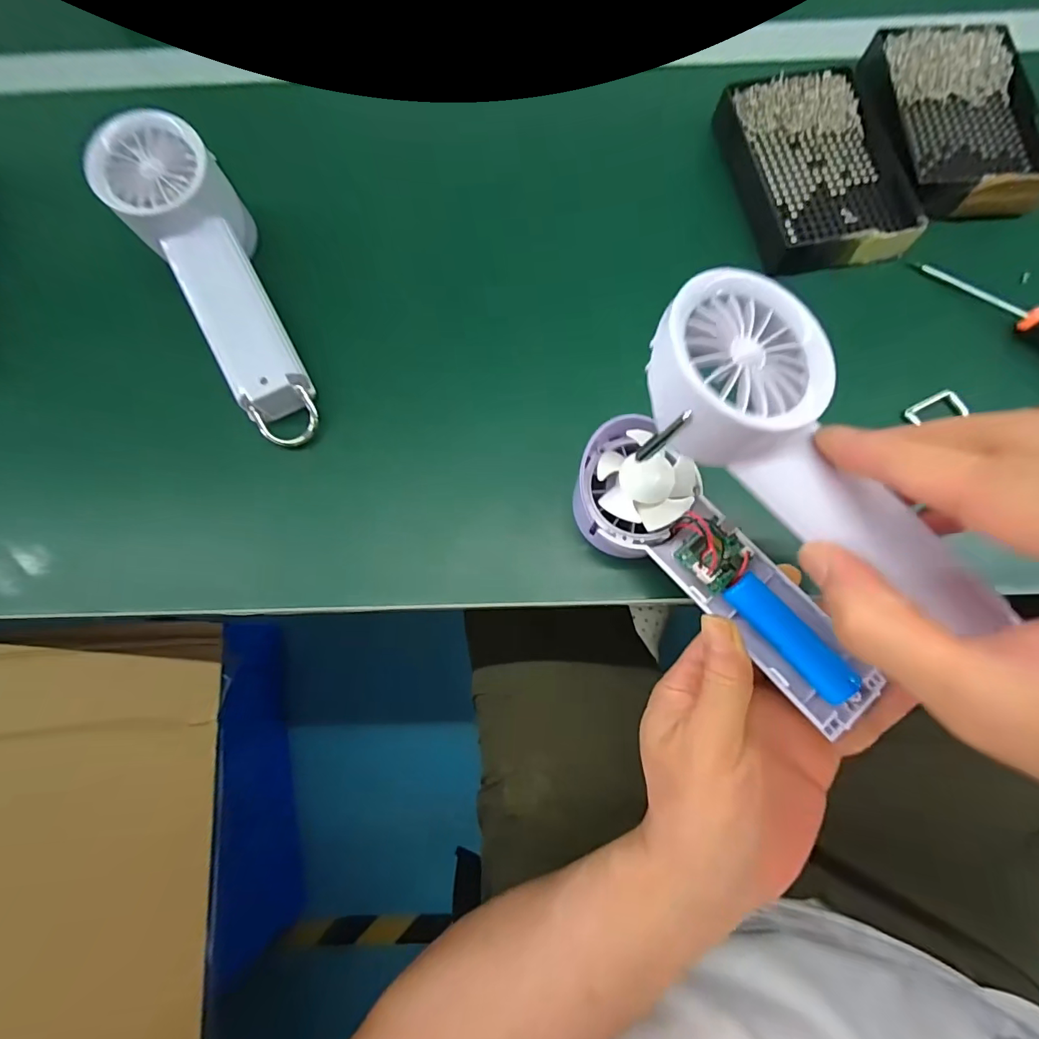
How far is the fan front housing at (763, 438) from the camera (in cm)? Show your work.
Opposite edges: (710, 269), (954, 634)
True size ≈ 15.8 cm
Size in the image = √((954 - 710)² + (634 - 269)²) = 439 px
Focal length ≈ 480 px
Distance from the camera = focal length × true size / size in the image = 480 × 15.8 / 439 = 17.3 cm
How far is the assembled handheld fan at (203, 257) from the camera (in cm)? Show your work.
Opposite edges: (111, 117), (319, 423)
True size ≈ 21.8 cm
Size in the image = √((319 - 111)² + (423 - 117)²) = 370 px
Distance from the camera = focal length × true size / size in the image = 480 × 21.8 / 370 = 28.3 cm
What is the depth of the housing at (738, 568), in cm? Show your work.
Opposite edges: (586, 443), (855, 724)
True size ≈ 18.8 cm
Size in the image = √((855 - 586)² + (724 - 443)²) = 389 px
Distance from the camera = focal length × true size / size in the image = 480 × 18.8 / 389 = 23.2 cm
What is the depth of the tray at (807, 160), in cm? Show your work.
Opposite edges: (782, 72), (854, 267)
True size ≈ 13.6 cm
Size in the image = √((854 - 782)² + (267 - 72)²) = 208 px
Distance from the camera = focal length × true size / size in the image = 480 × 13.6 / 208 = 31.4 cm
